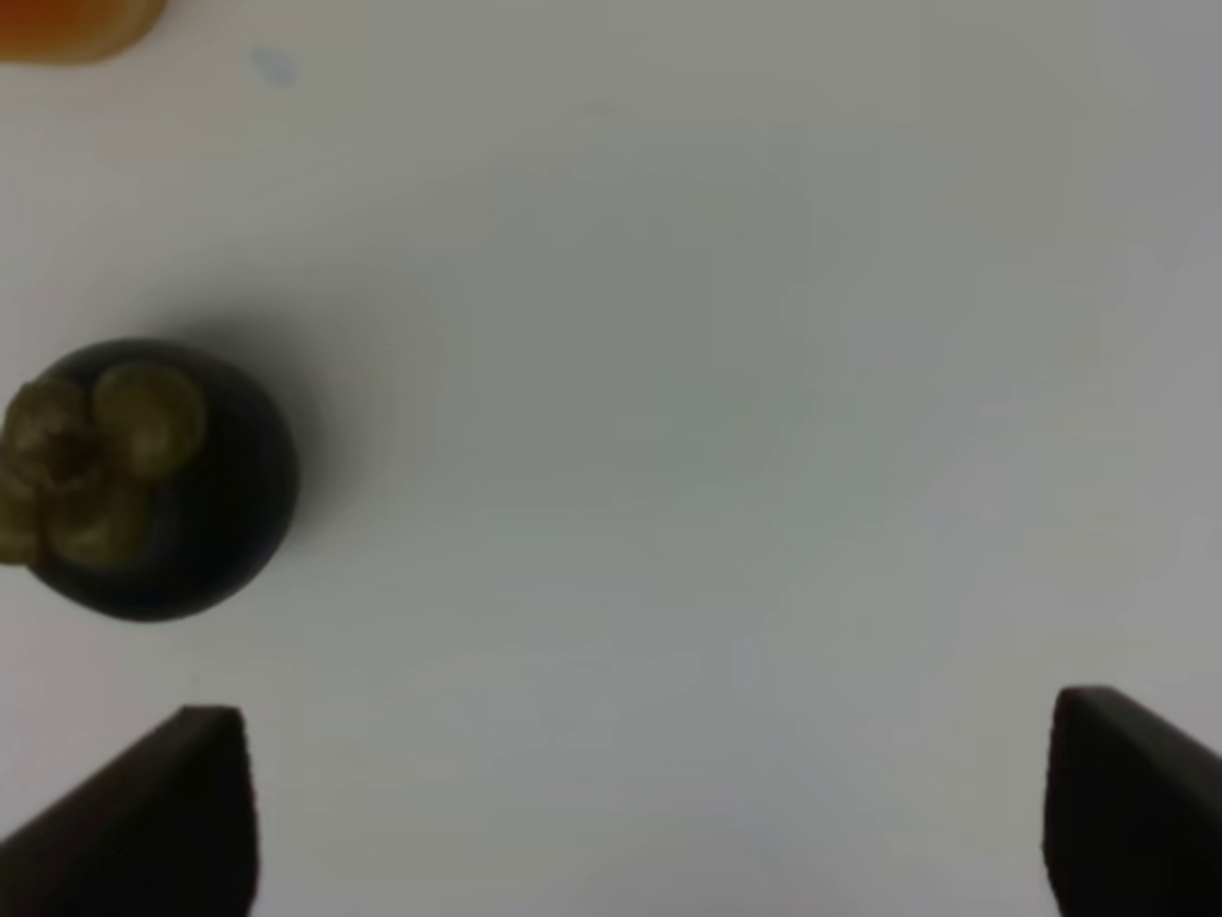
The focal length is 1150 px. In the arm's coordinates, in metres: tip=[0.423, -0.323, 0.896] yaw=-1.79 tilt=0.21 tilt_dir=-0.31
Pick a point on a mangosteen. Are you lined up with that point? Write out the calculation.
Mangosteen: pixel (142, 476)
Going straight down, the gripper lands at: (612, 462)
Error right in the picture ≈ -0.097 m
Error up in the picture ≈ 0.008 m
Picture right, in the arm's axes = (cos(yaw), sin(yaw)) = (cos(-1.79), sin(-1.79)) = (-0.217, -0.976)
Picture up, in the arm's axes = (-sin(yaw), cos(yaw)) = (0.976, -0.217)
Move = error right × picture right + error up × picture up = -0.097 × (-0.217, -0.976) + 0.008 × (0.976, -0.217) = (0.029, 0.093) m
Target = tip + move = (0.423, -0.323) + (0.029, 0.093) = (0.452, -0.230) m
Distance to move = √(0.029² + 0.093²) = 0.097 m
Lined up (within 0.02 m)? 0.097 ≥ 0.02, so no
